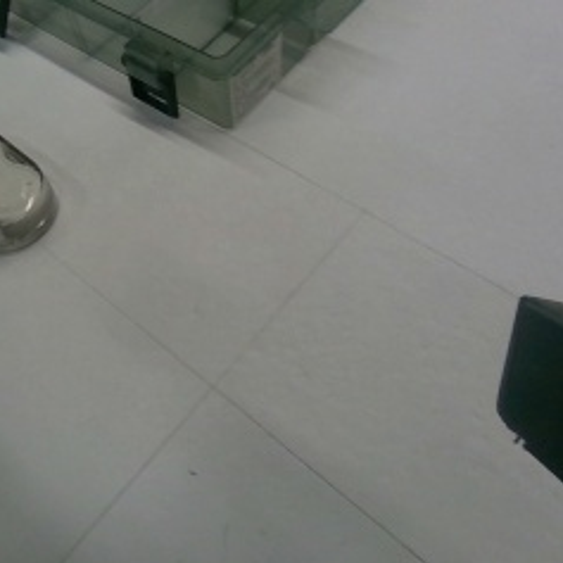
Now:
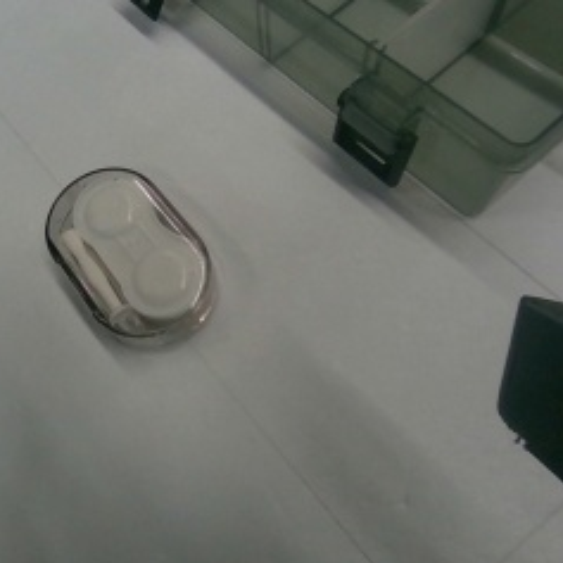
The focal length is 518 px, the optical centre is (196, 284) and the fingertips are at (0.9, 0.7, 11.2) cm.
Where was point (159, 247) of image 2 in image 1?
[7, 175]
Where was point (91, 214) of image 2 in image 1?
out of view
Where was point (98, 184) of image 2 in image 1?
out of view
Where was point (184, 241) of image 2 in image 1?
[24, 168]
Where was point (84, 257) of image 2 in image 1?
out of view
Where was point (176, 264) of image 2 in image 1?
[20, 183]
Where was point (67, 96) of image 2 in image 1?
out of view
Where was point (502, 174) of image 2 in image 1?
[226, 86]
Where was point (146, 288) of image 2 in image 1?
out of view
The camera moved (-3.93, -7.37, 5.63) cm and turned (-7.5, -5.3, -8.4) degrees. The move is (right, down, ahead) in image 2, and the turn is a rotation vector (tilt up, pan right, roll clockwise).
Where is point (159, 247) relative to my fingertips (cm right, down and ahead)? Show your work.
Same point in image 1: (7, 175)
Lens distortion: small
With the camera's turn undone = (7, 175) rotated by (7.5, 5.3, 8.4) degrees = (76, 82)
Parallax in y = 82 - 247 = -165 px
Pixels from centre = 82 - 284 = -202 px
Depth = (focal length * move down - pixels from centre * move ahead) / parallax = (518 * (-7.37) - (-202) * 5.63) / (-165) = (-3817.66 - (-1137.26)) / (-165) = -2680.4 / (-165) = 16.2 cm
Right of the camera = (x - centre x) * depth / focal length = (159 - 196) * 16.2 / 518 = -1.2 cm
Down from the camera = (y - centre y) * depth / focal length = (247 - 284) * 16.2 / 518 = -1.2 cm
Offset = (right, down, depth) - fingertips = (-1.2, -1.2, 16.2) - (0.9, 0.7, 11.2) = (-2.1, -1.9, 5.0) cm
If I closed now, would that point be between the fingertips? no
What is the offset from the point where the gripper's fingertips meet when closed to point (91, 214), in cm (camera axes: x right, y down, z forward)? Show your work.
Same point in image 1: out of view, so can't triangulate
Depth: about 16.9 cm
Right of the camera = (x - centre x) * depth / focal length = (91 - 196) * 16.9 / 518 = -3.4 cm
Down from the camera = (y - centre y) * depth / focal length = (214 - 284) * 16.9 / 518 = -2.3 cm
Offset = (right, down, depth) - fingertips = (-3.4, -2.3, 16.9) - (0.9, 0.7, 11.2) = (-4.3, -3.0, 5.7) cm
If I closed now, would that point be between the fingertips? no
